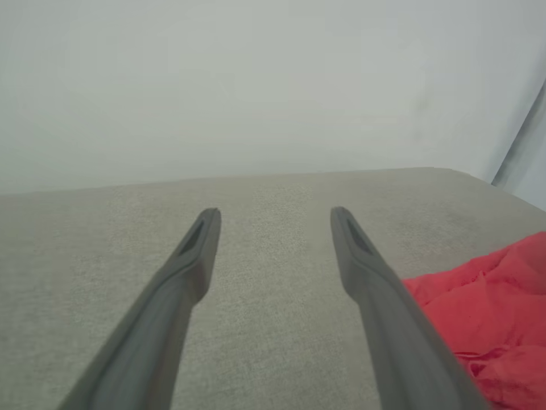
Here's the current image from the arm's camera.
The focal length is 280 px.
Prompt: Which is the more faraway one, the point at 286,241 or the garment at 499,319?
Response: the point at 286,241

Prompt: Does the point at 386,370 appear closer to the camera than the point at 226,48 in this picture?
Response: yes

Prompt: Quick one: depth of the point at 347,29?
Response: 58.1 centimetres

